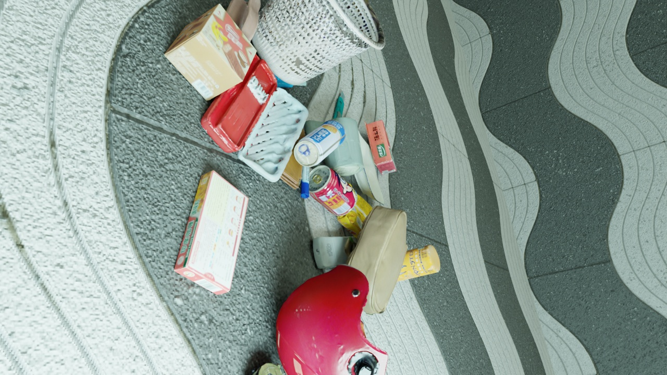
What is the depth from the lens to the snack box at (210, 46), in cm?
73.5
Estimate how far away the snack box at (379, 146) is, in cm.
120.8
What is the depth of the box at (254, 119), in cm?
80.1
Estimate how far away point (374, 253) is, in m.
0.87
